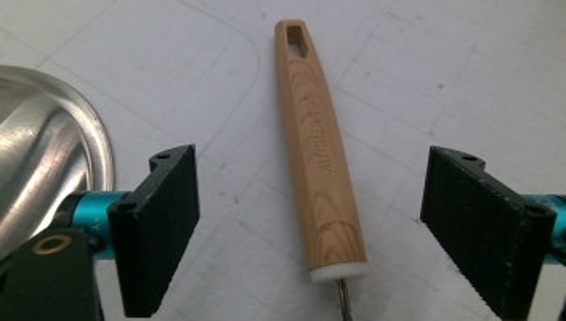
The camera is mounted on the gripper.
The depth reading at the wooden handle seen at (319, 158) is 5 in.
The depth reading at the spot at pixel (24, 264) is 2 in.
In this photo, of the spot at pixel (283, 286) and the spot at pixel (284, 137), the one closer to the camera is the spot at pixel (283, 286).
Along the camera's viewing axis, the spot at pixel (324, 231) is 5 in out.
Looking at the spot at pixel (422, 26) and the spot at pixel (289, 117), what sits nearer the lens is the spot at pixel (289, 117).
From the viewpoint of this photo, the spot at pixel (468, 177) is 3 in away.
